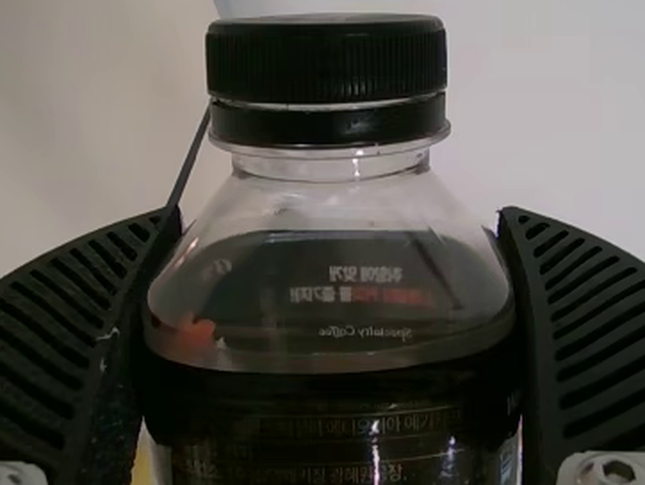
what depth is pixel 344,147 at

9.9 cm

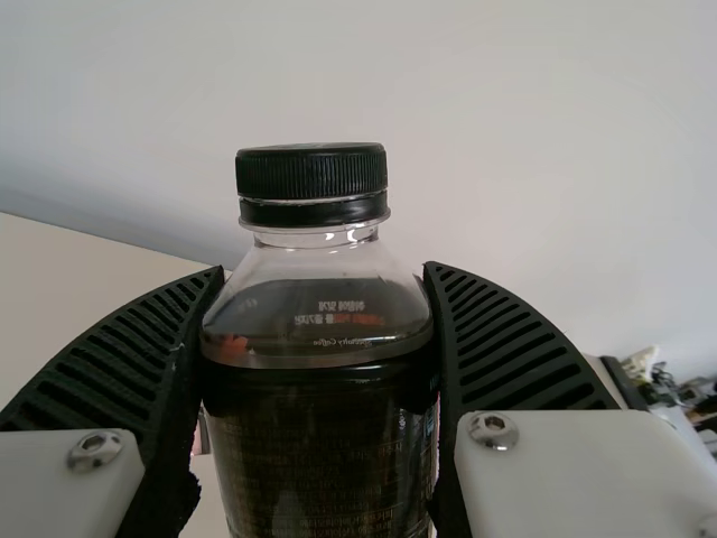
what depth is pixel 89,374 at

8.3 cm

